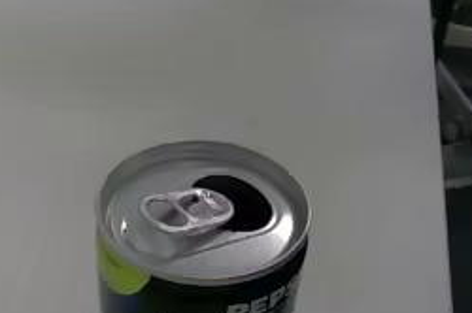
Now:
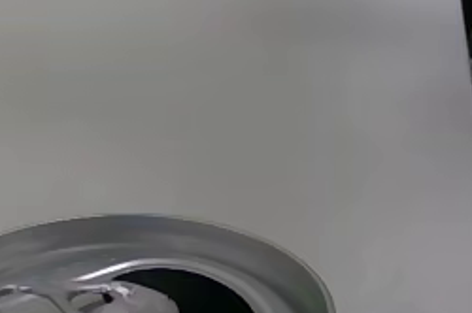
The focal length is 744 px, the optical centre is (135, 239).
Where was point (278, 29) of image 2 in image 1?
[275, 10]
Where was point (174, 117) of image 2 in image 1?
[194, 84]
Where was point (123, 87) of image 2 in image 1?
[151, 61]
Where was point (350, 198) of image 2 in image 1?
[332, 143]
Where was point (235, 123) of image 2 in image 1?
[242, 88]
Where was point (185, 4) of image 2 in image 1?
out of view
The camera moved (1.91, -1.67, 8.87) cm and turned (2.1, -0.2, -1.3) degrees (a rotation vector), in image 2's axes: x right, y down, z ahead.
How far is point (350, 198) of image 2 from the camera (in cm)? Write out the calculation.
Match in image 1: (332, 143)
Lens distortion: small
Without the rotation = (332, 143) rotated by (-2.1, 0.2, 1.3) degrees = (336, 175)
Disparity in y = 175 − 198 = -23 px
Pixels from centre = 175 − 239 = -64 px
Depth = (focal length × move down − pixels from centre × move ahead) ÷ disparity = (744 × (-1.67) − (-64) × 8.87) ÷ (-23) = (-1242.48 − (-567.68)) ÷ (-23) = -674.8 ÷ (-23) = 29.3 cm
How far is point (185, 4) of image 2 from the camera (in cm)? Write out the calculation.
Match in image 1: out of view, so can't triangulate
Depth by eye ≈ 42.0 cm
